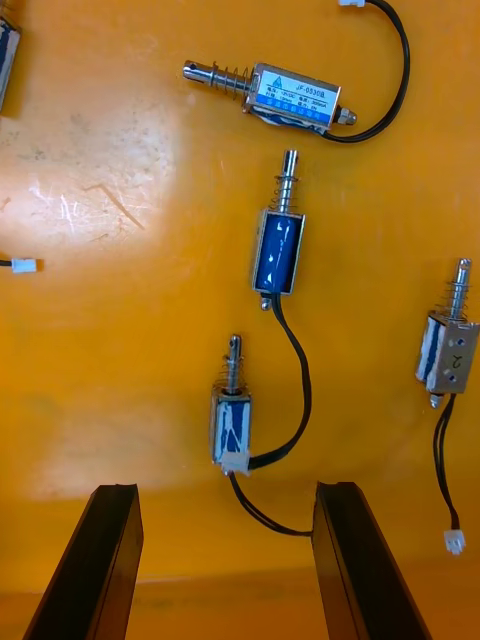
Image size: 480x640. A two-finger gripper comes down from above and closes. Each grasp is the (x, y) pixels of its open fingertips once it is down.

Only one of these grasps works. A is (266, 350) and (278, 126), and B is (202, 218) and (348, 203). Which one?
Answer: B

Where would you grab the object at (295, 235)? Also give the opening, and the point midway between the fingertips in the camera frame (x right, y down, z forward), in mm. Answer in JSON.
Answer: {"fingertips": [[226, 245], [325, 248]], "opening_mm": 38, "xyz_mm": [18, -24, 152]}

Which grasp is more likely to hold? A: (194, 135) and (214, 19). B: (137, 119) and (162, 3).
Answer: A

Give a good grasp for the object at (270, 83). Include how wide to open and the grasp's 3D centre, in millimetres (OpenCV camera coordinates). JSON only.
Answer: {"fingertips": [[269, 158], [300, 48]], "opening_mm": 38, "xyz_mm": [19, -73, 139]}

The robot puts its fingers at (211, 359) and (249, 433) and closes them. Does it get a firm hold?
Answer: No

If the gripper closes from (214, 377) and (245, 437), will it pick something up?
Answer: No

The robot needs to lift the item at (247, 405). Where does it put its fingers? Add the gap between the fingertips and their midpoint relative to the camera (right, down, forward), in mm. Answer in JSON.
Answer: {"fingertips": [[186, 397], [275, 397]], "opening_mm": 38, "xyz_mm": [0, 37, 166]}

